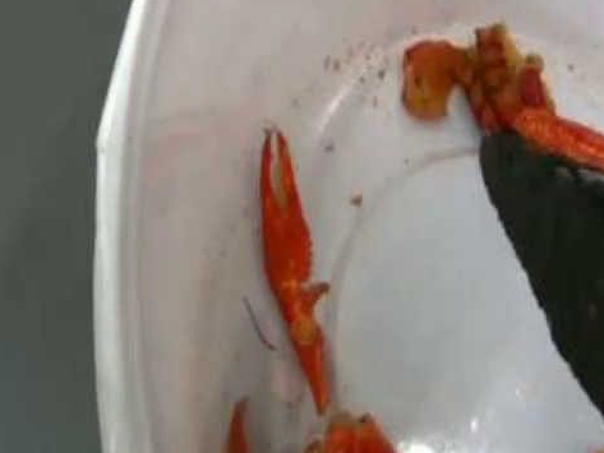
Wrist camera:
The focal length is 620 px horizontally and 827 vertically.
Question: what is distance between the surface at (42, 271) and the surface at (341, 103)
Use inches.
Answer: They're about 4.2 inches apart.

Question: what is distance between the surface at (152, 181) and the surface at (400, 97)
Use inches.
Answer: They're about 5.0 inches apart.

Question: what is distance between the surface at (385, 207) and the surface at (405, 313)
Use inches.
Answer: They're about 1.0 inches apart.

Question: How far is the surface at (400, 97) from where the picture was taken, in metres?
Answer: Estimated at 0.222 metres.

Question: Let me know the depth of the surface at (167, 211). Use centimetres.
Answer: Its depth is about 12.8 centimetres.

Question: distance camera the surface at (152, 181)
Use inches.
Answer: I'd estimate 4.4 inches.

